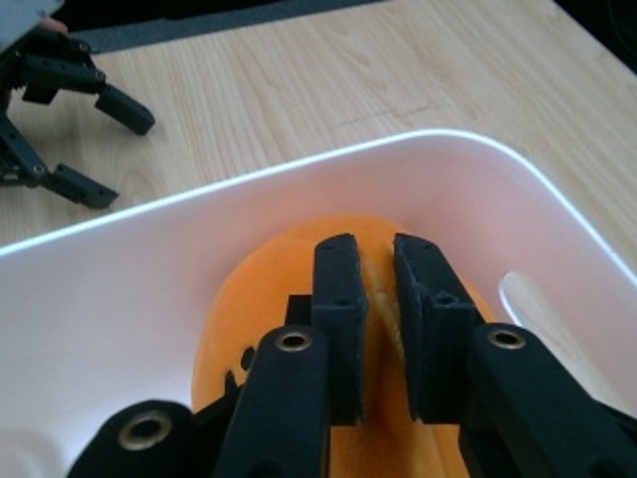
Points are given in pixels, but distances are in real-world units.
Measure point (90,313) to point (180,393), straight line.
8.8 centimetres.
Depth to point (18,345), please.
15.9 centimetres.
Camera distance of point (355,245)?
10.8 centimetres.
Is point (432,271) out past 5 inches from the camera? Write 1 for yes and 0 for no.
0
